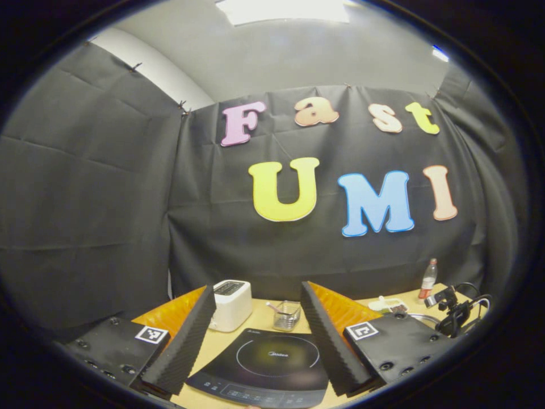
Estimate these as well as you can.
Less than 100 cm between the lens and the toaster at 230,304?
yes
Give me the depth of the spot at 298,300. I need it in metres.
0.765
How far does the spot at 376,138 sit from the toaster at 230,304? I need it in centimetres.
110.6
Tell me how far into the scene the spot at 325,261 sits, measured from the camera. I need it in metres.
0.775
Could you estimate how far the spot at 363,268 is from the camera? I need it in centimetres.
72.3
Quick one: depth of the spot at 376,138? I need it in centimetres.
82.5
